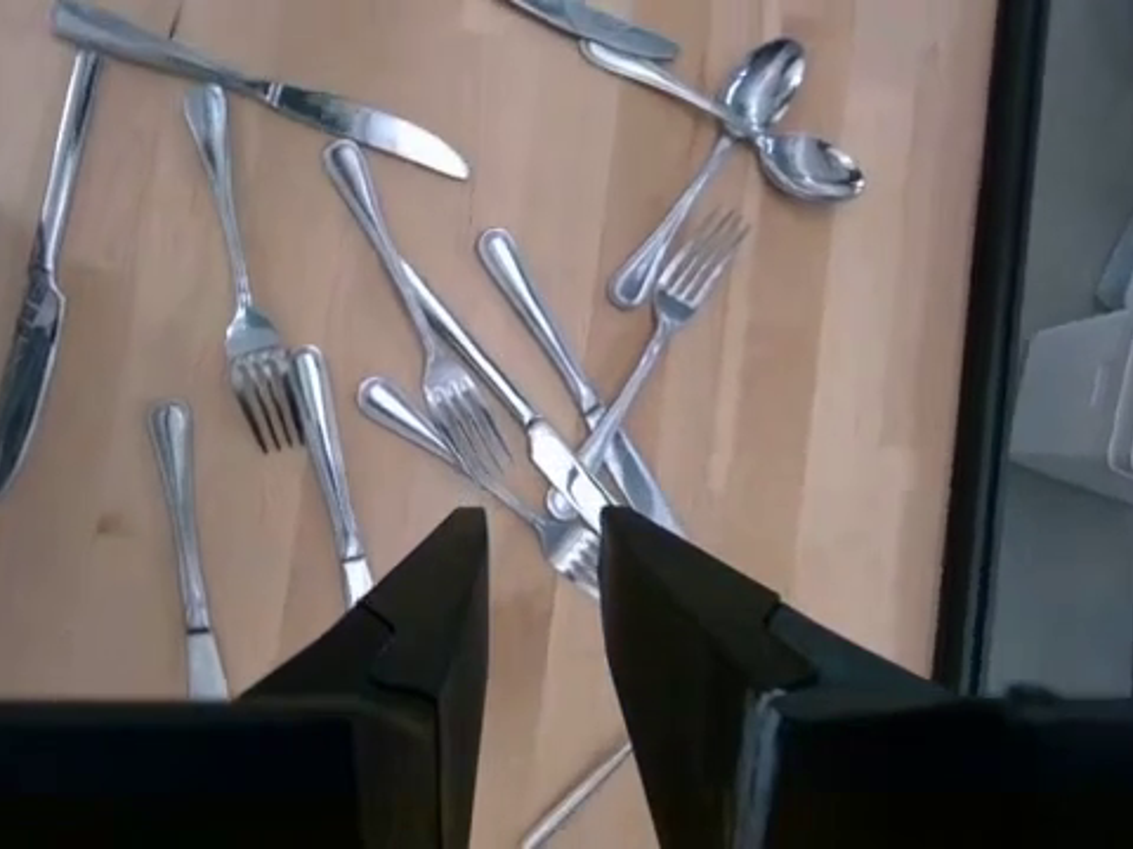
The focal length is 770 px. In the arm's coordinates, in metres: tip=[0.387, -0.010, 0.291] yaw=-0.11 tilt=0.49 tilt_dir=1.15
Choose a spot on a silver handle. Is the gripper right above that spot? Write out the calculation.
Silver handle: pixel (312, 378)
Going straight down, the gripper lands at: (396, 519)
Gap right in the image ≈ -0.044 m
Gap up in the image ≈ 0.072 m
Image right, in the arm's axes = (cos(yaw), sin(yaw)) = (cos(-0.11), sin(-0.11)) = (0.994, -0.110)
Image up, in the arm's axes = (-sin(yaw), cos(yaw)) = (0.110, 0.994)
Move = gap right * image right + gap up * image up = -0.044 * (0.994, -0.110) + 0.072 * (0.110, 0.994) = (-0.036, 0.076) m
Target = tip + move = (0.387, -0.010) + (-0.036, 0.076) = (0.351, 0.066) m
Length of the move = sqrt((-0.036)^2 + 0.076^2) = 0.084 m
Lined up (within 0.02 m)? 0.084 >= 0.02, so no
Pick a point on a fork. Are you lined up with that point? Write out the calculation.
Fork: pixel (253, 343)
Going straight down, the gripper lands at: (396, 519)
Gap right in the image ≈ -0.074 m
Gap up in the image ≈ 0.087 m
Image right, in the arm's axes = (cos(yaw), sin(yaw)) = (cos(-0.11), sin(-0.11)) = (0.994, -0.110)
Image up, in the arm's axes = (-sin(yaw), cos(yaw)) = (0.110, 0.994)
Move = gap right * image right + gap up * image up = -0.074 * (0.994, -0.110) + 0.087 * (0.110, 0.994) = (-0.064, 0.095) m
Target = tip + move = (0.387, -0.010) + (-0.064, 0.095) = (0.323, 0.085) m
Length of the move = sqrt((-0.064)^2 + 0.095^2) = 0.115 m
Lined up (within 0.02 m)? 0.115 >= 0.02, so no
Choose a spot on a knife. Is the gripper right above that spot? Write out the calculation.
Knife: pixel (38, 326)
Going straight down, the gripper lands at: (396, 519)
Gap right in the image ≈ -0.174 m
Gap up in the image ≈ 0.091 m
Image right, in the arm's axes = (cos(yaw), sin(yaw)) = (cos(-0.11), sin(-0.11)) = (0.994, -0.110)
Image up, in the arm's axes = (-sin(yaw), cos(yaw)) = (0.110, 0.994)
Move = gap right * image right + gap up * image up = -0.174 * (0.994, -0.110) + 0.091 * (0.110, 0.994) = (-0.163, 0.110) m
Target = tip + move = (0.387, -0.010) + (-0.163, 0.110) = (0.224, 0.100) m
Length of the move = sqrt((-0.163)^2 + 0.110^2) = 0.197 m
Lined up (within 0.02 m)? 0.197 >= 0.02, so no
